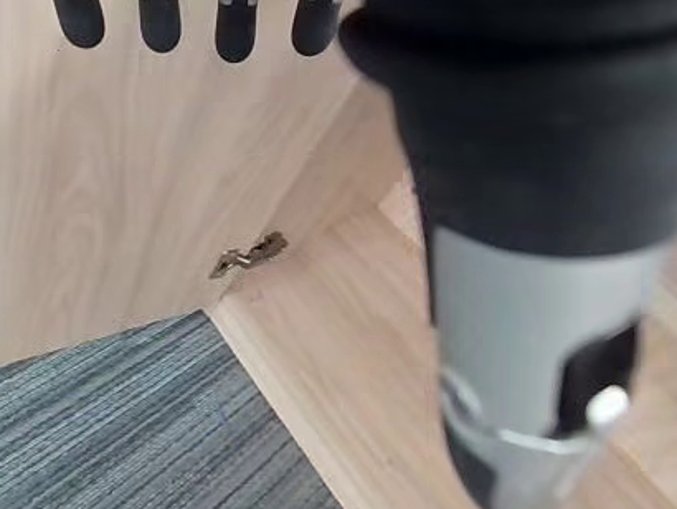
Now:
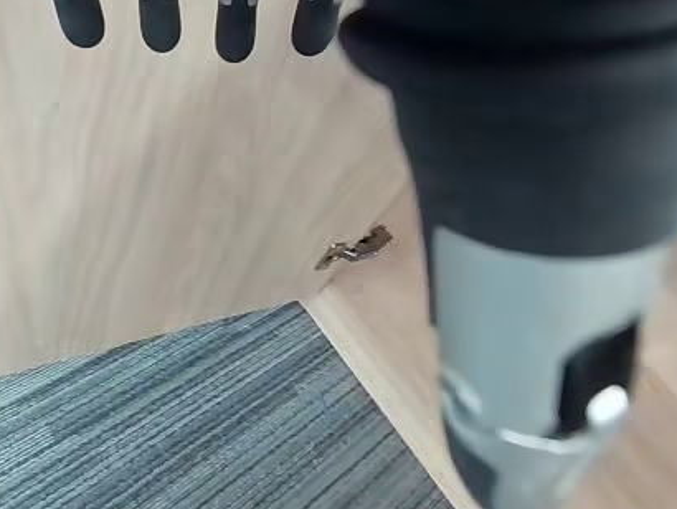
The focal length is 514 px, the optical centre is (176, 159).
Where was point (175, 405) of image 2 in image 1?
[63, 427]
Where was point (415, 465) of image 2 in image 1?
[311, 473]
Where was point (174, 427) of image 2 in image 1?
[59, 451]
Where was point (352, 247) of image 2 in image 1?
[246, 253]
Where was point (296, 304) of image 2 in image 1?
[200, 313]
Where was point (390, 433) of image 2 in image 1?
[287, 442]
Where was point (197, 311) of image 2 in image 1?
[84, 326]
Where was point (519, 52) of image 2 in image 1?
on the gripper
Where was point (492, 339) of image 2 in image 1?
on the gripper
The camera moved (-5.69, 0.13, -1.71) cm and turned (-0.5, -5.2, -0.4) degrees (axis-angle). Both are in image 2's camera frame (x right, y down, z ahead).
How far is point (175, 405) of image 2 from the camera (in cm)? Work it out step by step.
In image 1: (63, 427)
Lens distortion: small
Corrected for the turn = (63, 427) rotated by (0.5, 5.2, 0.4) degrees = (110, 417)
Shift in x = 110 − 175 = -65 px
Pixels from centre = 110 − 176 = -66 px
Depth = (focal length × move right − pixels from centre × move ahead) ÷ shift = (514 × (-5.69) − (-66) × (-1.71)) ÷ (-65) = (-2924.66 − 112.86) ÷ (-65) = -3037.52 ÷ (-65) = 46.7 cm
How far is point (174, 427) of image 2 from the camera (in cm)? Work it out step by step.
In image 1: (59, 451)
Lens distortion: small
Corrected for the turn = (59, 451) rotated by (0.5, 5.2, 0.4) degrees = (106, 440)
Shift in x = 106 − 174 = -68 px
Pixels from centre = 106 − 176 = -70 px
Depth = (focal length × move right − pixels from centre × move ahead) ÷ shift = (514 × (-5.69) − (-70) × (-1.71)) ÷ (-68) = (-2924.66 − 119.7) ÷ (-68) = -3044.36 ÷ (-68) = 44.8 cm
